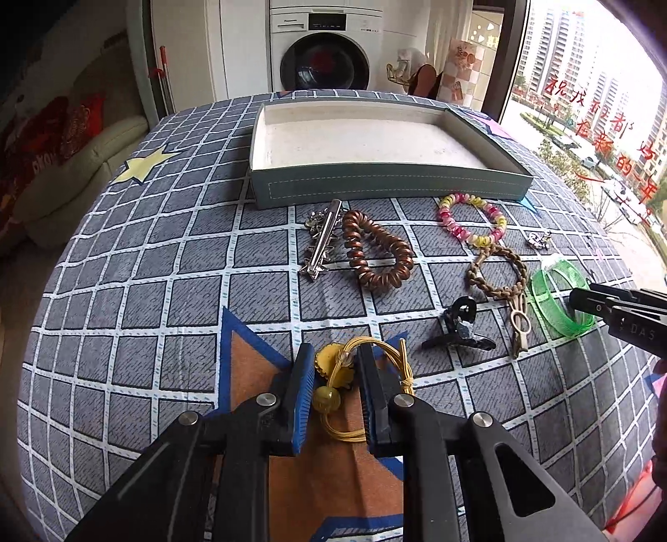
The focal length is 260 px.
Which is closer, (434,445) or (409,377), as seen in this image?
(434,445)

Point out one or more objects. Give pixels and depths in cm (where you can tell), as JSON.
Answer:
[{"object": "window", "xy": [592, 104]}, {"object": "brown coil tie", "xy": [375, 254]}, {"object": "worktop", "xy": [125, 259], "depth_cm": 16.1}, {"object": "yellow hair tie", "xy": [339, 364]}, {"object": "shallow open tray", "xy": [388, 184], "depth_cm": 19.5}, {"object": "washing machine", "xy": [325, 56]}]

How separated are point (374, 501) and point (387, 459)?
0.90 inches

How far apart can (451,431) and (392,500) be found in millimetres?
63

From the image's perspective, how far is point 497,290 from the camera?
14.7 centimetres

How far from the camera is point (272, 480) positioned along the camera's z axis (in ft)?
0.300

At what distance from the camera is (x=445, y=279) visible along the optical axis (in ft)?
0.528

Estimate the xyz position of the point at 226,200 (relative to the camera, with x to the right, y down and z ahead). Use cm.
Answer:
(-9.6, -7.4, 20.2)

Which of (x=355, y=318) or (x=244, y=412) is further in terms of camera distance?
(x=355, y=318)

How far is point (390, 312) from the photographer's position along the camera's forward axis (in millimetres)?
146

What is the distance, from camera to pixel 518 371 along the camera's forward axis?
0.409ft

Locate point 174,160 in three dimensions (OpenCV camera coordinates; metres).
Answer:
(-0.211, -0.162, 0.257)

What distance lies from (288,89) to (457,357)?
151.5cm

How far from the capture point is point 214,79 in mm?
815

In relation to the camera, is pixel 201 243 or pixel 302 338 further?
pixel 201 243

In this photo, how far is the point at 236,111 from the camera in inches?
14.29

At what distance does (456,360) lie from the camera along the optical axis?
0.130 m

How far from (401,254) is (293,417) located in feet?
0.376
